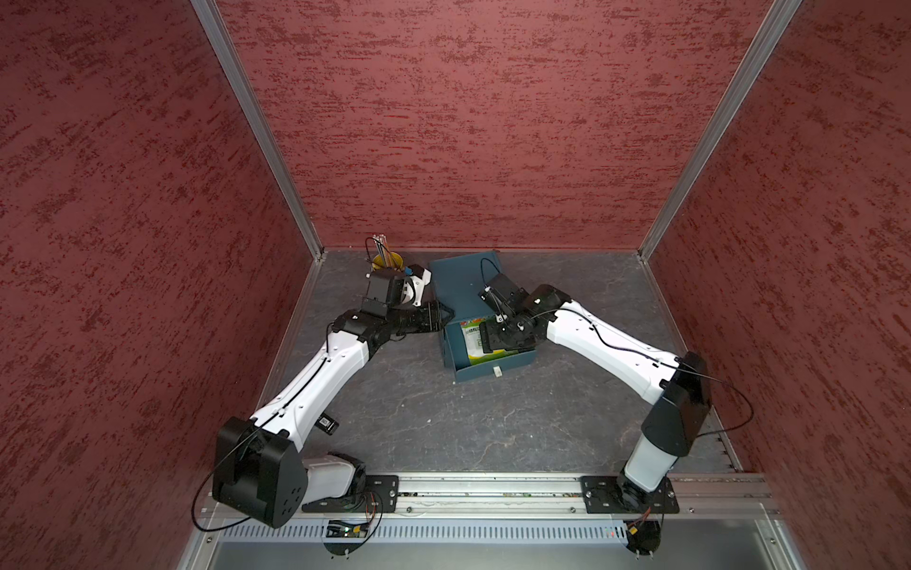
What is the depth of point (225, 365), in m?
0.80
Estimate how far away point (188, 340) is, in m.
0.69
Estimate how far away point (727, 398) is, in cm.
88.7
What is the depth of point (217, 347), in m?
0.77
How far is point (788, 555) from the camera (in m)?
0.70
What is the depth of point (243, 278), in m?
0.86
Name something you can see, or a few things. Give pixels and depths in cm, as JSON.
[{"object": "yellow pencil cup", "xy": [393, 259], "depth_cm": 107.9}]
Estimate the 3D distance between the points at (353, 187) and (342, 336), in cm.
66.3
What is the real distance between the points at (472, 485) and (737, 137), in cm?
106.1
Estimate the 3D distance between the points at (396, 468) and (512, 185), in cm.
83.1
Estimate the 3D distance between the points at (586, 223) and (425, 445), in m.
0.86
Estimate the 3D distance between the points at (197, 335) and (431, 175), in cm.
70.3
